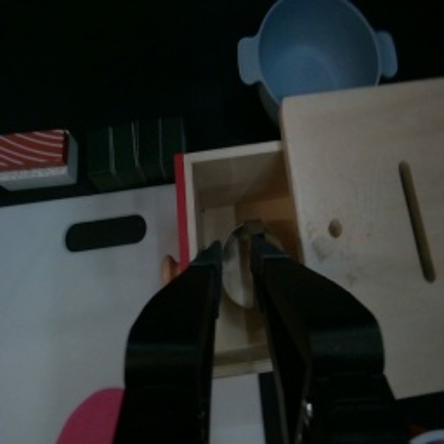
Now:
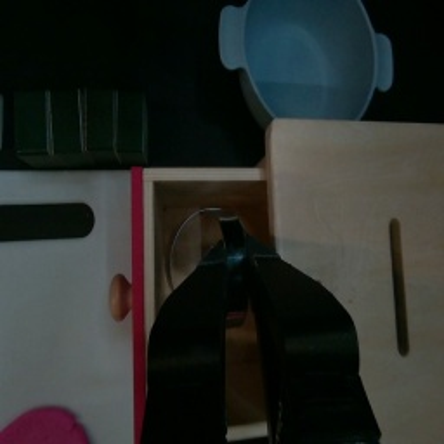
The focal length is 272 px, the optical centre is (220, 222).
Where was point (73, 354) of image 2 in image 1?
hidden
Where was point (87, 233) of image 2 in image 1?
[141, 237]
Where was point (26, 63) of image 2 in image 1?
[94, 115]
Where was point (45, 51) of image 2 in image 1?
[107, 104]
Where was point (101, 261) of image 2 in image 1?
[153, 259]
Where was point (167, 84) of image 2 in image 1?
[200, 111]
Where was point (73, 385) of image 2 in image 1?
hidden
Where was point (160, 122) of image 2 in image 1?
[196, 142]
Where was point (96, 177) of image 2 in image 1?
[146, 192]
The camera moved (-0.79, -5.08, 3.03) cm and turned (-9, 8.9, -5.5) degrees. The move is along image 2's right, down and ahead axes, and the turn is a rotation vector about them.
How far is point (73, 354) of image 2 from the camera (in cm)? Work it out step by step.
Same point in image 1: hidden, so can't triangulate
Depth by eye ≈ 23.7 cm
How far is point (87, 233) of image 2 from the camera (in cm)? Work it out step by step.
Same point in image 1: (141, 237)
Lens distortion: small
With the camera's turn undone = (141, 237) rotated by (9, -8.9, 5.5) degrees = (93, 183)
Parallax in y = 183 - 233 = -50 px
Pixels from centre = 183 - 222 = -39 px
Depth = (focal length · move down - pixels from centre · move ahead) / parallax = (272 · (-5.08) - (-39) · 3.03) / (-50) = (-1381.76 - (-118.17)) / (-50) = -1263.59 / (-50) = 25.3 cm
